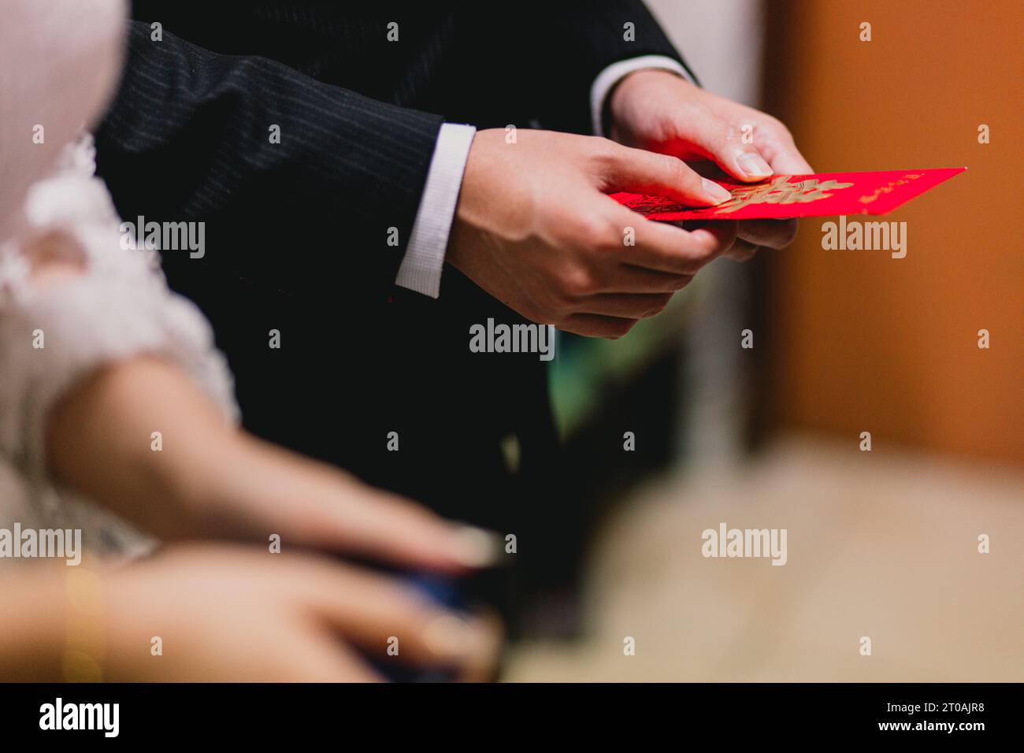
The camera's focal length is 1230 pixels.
the red envelope at (802, 194)-to-point (462, 488) depth gap:
12.7 cm
point (27, 158)-to-white shirt cuff at (435, 211) depth gap:
14.2 cm
point (28, 505) observed depth:
45.8 cm
depth reading for point (143, 90):
46.1 cm
estimated 3D distance, the red envelope at (802, 194) to point (462, 488):
22.3 cm
the white shirt cuff at (435, 211) distance from point (27, 158):
17.3 cm
